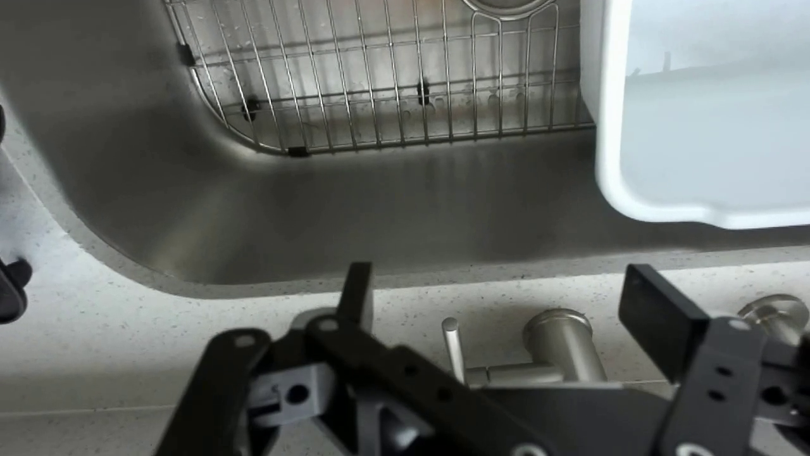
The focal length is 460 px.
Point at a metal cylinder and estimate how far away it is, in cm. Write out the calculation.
Pixel: (558, 333)
Edge pixels: (532, 358), (592, 340)
Apparent size = √((592 - 532)² + (358 - 340)²) = 63 px
Physical size ≈ 4.5 cm
Depth = focal length · physical size / apparent size = 460 · 4.5 / 63 = 32.9 cm
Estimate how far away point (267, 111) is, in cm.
51.6
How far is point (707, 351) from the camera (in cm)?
9.7
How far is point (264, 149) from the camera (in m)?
0.53
